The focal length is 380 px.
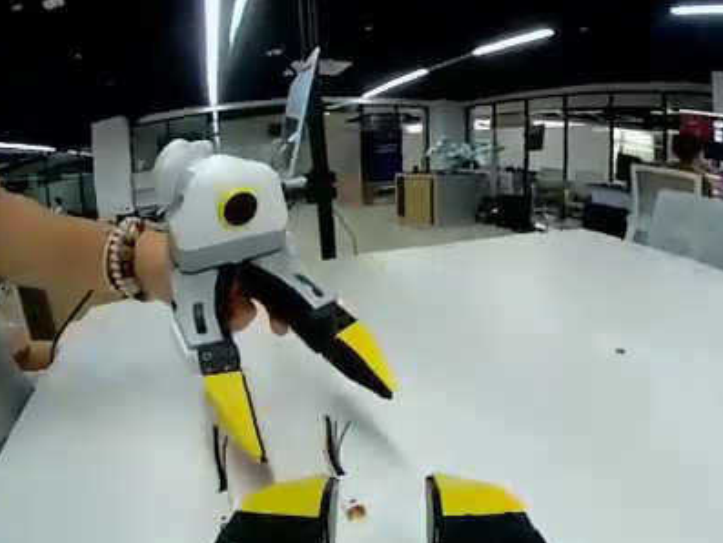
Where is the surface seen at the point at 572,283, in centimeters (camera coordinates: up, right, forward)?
(-1.2, 32.0, 52.2)

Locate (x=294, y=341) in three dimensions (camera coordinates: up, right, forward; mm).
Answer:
(-73, -71, 393)

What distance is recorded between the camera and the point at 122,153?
5.33 metres

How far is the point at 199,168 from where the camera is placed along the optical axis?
0.22 m

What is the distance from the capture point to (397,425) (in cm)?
25.3

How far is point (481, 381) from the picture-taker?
0.30m

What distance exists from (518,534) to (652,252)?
923 mm

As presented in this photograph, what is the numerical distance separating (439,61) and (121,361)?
580.0 cm

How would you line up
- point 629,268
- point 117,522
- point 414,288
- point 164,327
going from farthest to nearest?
1. point 629,268
2. point 414,288
3. point 164,327
4. point 117,522

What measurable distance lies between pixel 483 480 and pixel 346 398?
0.421ft

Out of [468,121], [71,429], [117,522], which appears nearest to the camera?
[117,522]

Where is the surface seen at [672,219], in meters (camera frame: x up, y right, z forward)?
(0.158, 0.792, 0.742)

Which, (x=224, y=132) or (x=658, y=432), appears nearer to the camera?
(x=658, y=432)

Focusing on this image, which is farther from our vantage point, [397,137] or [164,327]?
[397,137]

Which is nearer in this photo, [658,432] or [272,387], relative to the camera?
[658,432]

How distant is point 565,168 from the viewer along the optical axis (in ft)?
15.39

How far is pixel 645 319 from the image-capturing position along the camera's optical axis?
1.251ft

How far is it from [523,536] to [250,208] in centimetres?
21.6

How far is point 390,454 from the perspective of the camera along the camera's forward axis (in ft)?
0.73

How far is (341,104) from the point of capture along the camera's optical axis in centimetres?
549.2

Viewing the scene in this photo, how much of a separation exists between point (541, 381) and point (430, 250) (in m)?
0.48

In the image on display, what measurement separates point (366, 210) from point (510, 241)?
16.214 ft

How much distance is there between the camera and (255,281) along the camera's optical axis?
25.1 centimetres
